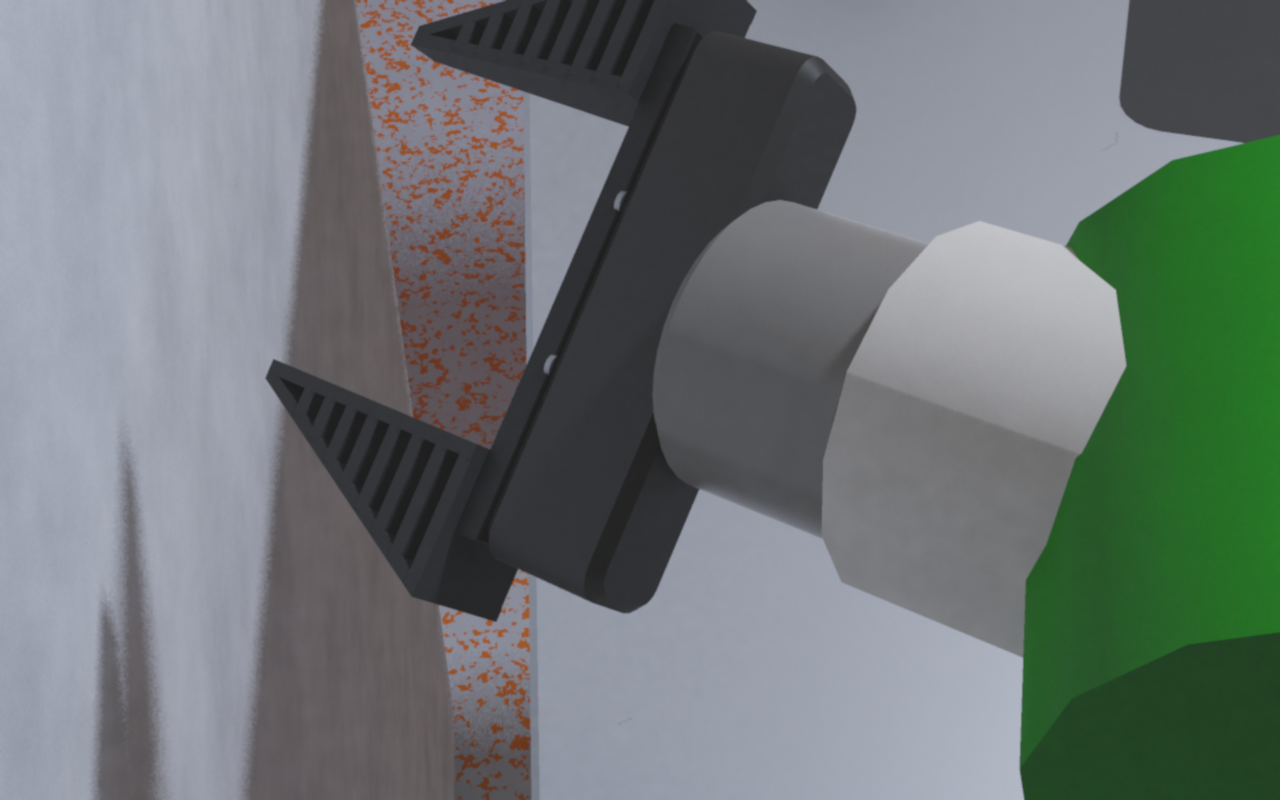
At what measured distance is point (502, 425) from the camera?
38.2 centimetres

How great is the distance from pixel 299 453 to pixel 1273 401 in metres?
0.527

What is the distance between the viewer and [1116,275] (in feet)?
1.050

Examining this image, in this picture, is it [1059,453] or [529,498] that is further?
[529,498]

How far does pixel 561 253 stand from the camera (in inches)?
23.02

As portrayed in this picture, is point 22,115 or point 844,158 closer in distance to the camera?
point 22,115

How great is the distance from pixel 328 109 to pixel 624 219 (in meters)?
0.538

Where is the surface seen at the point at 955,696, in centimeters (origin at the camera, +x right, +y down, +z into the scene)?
(7.6, 7.1, 48.2)

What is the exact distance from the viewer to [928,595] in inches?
12.99

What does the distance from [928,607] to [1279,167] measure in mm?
90

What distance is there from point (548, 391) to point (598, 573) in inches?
1.45

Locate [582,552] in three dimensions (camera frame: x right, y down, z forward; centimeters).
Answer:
(-1.0, 2.8, 36.5)

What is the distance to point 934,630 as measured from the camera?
1.624 ft

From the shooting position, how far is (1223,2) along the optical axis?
0.662 meters

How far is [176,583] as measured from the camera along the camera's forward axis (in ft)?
1.735

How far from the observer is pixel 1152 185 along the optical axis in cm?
32.5

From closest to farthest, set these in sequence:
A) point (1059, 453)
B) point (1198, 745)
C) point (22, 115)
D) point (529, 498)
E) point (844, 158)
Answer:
point (1198, 745), point (1059, 453), point (529, 498), point (22, 115), point (844, 158)

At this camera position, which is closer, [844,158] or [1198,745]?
[1198,745]

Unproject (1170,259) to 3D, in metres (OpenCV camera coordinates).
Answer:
(0.082, -0.022, 0.310)

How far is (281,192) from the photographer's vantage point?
0.742 metres

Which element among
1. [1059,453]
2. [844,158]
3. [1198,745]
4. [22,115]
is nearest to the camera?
[1198,745]

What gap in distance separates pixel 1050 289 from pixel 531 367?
10.7 cm

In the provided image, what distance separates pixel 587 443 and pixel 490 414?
1369mm
